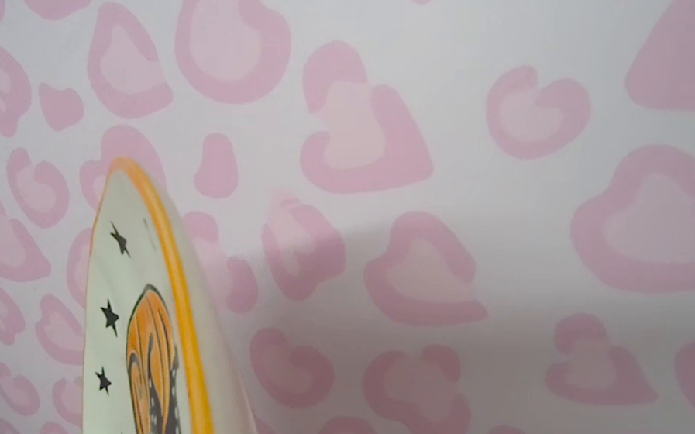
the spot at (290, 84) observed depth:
11 inches
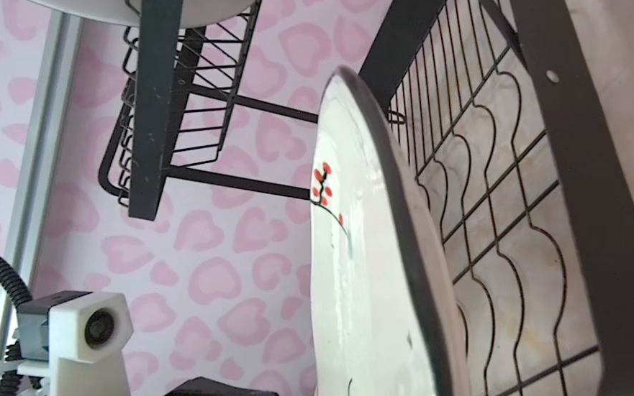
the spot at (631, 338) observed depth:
6 inches
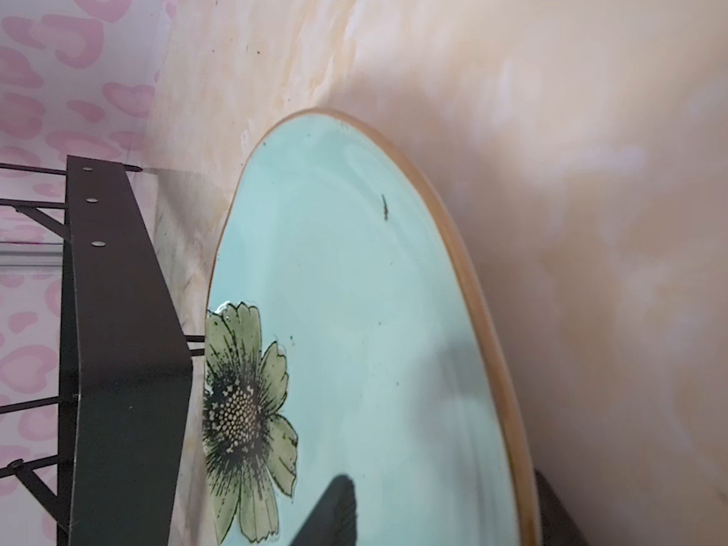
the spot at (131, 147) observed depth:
25 inches
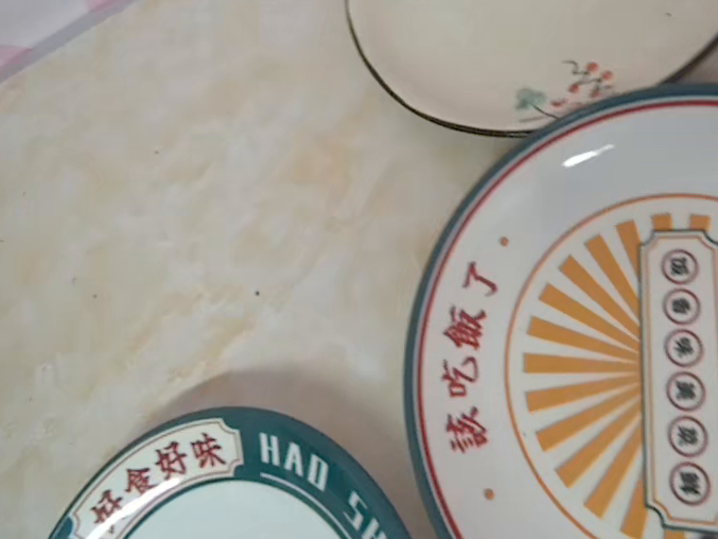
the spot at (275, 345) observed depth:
13 inches
